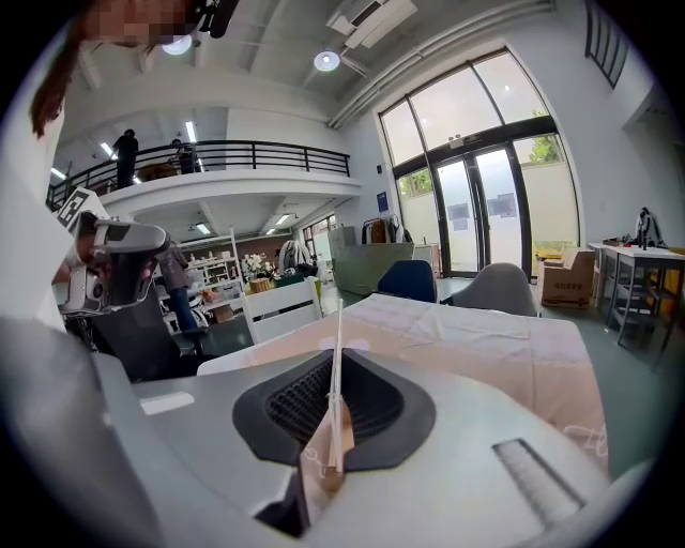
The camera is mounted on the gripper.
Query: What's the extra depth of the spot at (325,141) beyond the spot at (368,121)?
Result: 54 centimetres
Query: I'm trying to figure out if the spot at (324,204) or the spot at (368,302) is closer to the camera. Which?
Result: the spot at (368,302)
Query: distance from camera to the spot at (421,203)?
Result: 331 centimetres
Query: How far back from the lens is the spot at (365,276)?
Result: 328 centimetres
